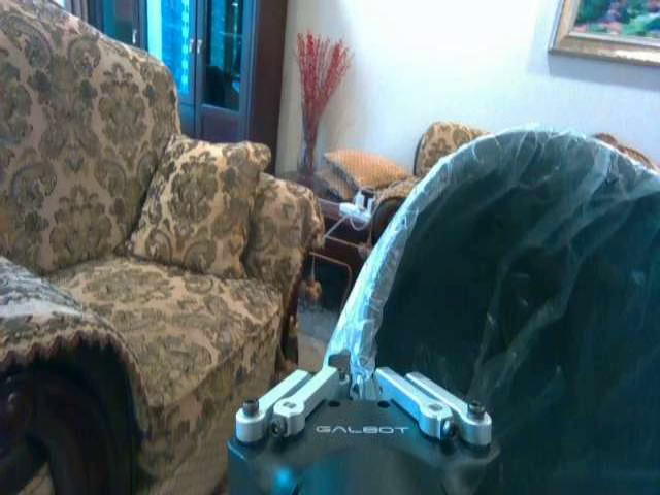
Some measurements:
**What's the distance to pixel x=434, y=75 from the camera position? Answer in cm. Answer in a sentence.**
The distance from the camera to pixel x=434, y=75 is 223.5 cm.

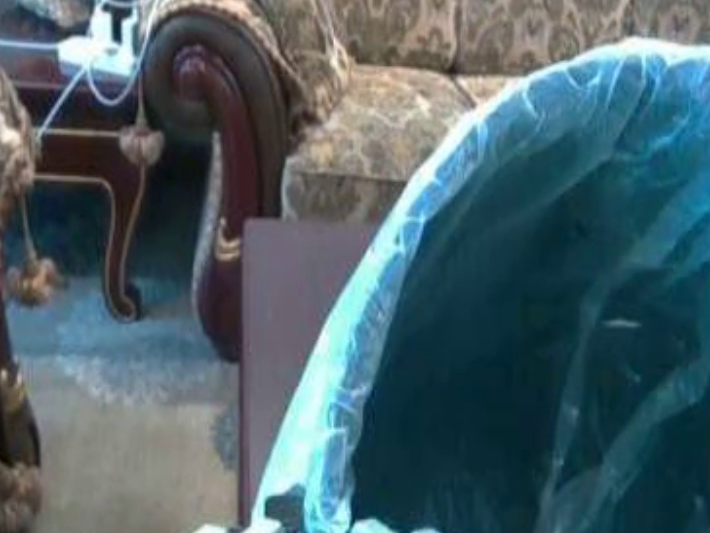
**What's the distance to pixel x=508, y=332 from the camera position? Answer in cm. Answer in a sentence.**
The distance from the camera to pixel x=508, y=332 is 28.9 cm.

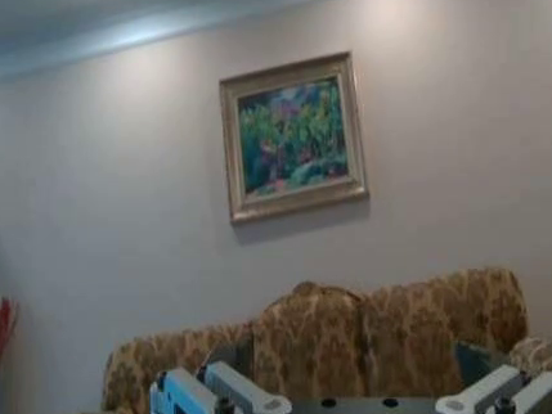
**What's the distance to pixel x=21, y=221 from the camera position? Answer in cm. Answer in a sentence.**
The distance from the camera to pixel x=21, y=221 is 265.4 cm.

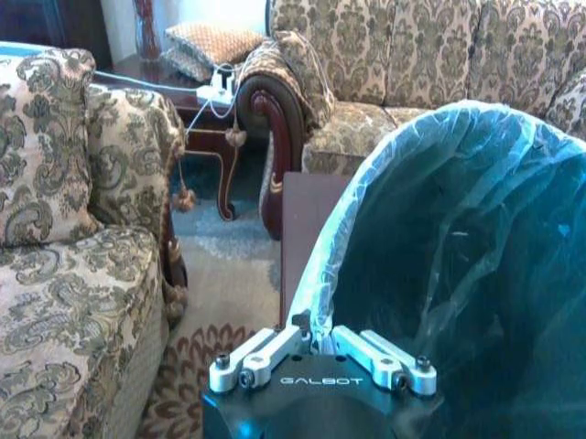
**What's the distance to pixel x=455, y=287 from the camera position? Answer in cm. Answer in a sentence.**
The distance from the camera to pixel x=455, y=287 is 28.3 cm.

